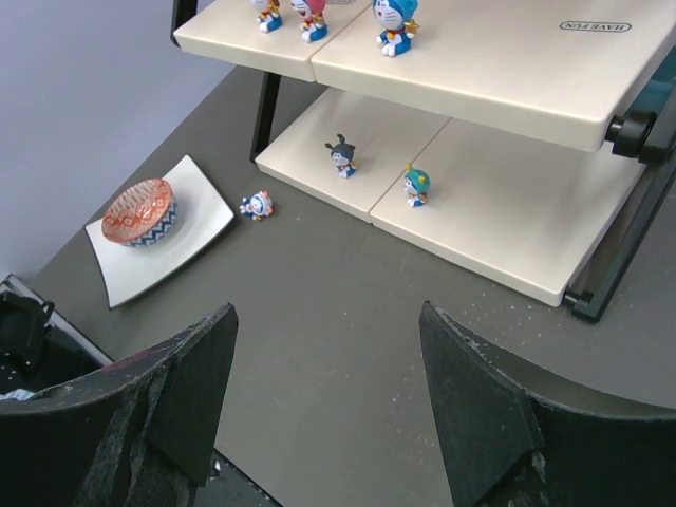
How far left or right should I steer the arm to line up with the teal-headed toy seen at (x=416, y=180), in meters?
Right: 0.092m
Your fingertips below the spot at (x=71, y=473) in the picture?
No
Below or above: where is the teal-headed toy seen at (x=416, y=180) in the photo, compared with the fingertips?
Above
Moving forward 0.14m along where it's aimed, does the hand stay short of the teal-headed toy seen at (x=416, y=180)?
Yes
